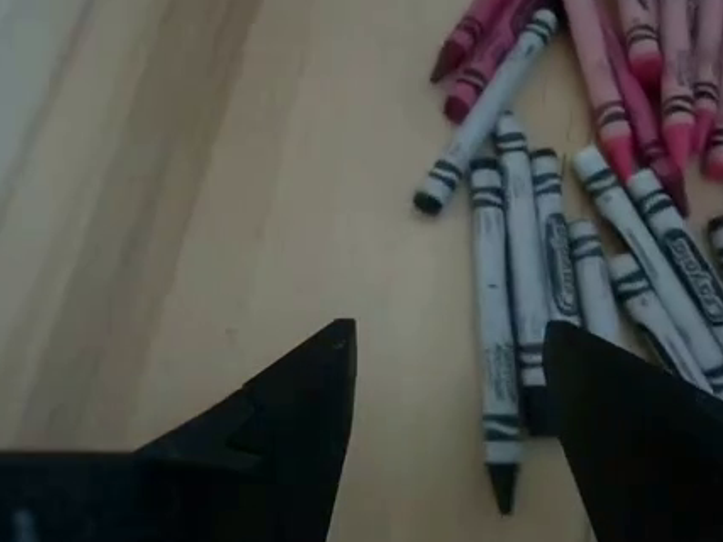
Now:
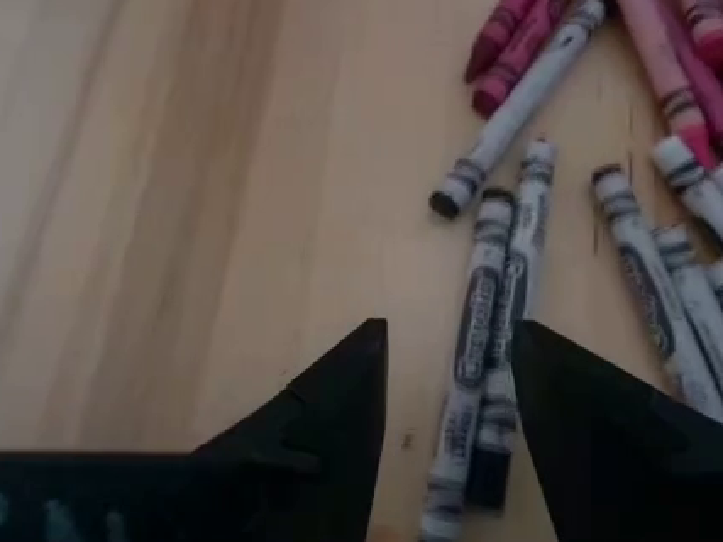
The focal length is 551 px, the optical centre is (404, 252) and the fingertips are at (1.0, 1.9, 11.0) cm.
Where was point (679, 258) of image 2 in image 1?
[584, 250]
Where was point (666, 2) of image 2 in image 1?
[609, 22]
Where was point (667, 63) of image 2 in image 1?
[604, 78]
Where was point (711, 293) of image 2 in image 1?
[607, 282]
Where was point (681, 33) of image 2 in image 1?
[619, 51]
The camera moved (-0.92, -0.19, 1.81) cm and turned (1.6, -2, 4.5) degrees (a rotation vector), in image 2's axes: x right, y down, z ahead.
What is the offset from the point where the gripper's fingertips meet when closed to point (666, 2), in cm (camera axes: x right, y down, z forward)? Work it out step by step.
In image 1: (609, 22)
Lens distortion: small
Corrected for the turn = (609, 22) rotated by (-1.6, 2, -4.5) degrees = (610, 21)
Shift in x = 610 - 666 = -56 px
Pixels from centre = 610 - 404 = 206 px
Depth = (focal length × move right - pixels from centre × move ahead) / shift = (551 × (-0.92) - 206 × 1.81) / (-56) = (-506.92 - 372.86) / (-56) = -879.78 / (-56) = 15.7 cm
Right of the camera = (x - centre x) × depth / focal length = (666 - 404) × 15.7 / 551 = 7.5 cm
Down from the camera = (y - centre y) × depth / focal length = (2 - 252) × 15.7 / 551 = -7.1 cm
Offset = (right, down, depth) - fingertips = (7.5, -7.1, 15.7) - (1.0, 1.9, 11.0) = (6.5, -9.0, 4.7) cm
Is that point where the fingertips would close? no
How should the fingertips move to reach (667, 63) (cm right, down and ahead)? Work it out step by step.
In image 1: (604, 78)
Lens distortion: small
Corrected for the turn = (604, 78) rotated by (-1.6, 2, -4.5) degrees = (610, 77)
Shift in x = 610 - 667 = -57 px
Pixels from centre = 610 - 404 = 206 px
Depth = (focal length × move right - pixels from centre × move ahead) / shift = (551 × (-0.92) - 206 × 1.81) / (-57) = (-506.92 - 372.86) / (-57) = -879.78 / (-57) = 15.4 cm
Right of the camera = (x - centre x) × depth / focal length = (667 - 404) × 15.4 / 551 = 7.4 cm
Down from the camera = (y - centre y) × depth / focal length = (63 - 252) × 15.4 / 551 = -5.3 cm
Offset = (right, down, depth) - fingertips = (7.4, -5.3, 15.4) - (1.0, 1.9, 11.0) = (6.4, -7.2, 4.4) cm
Is that point where the fingertips would close? no
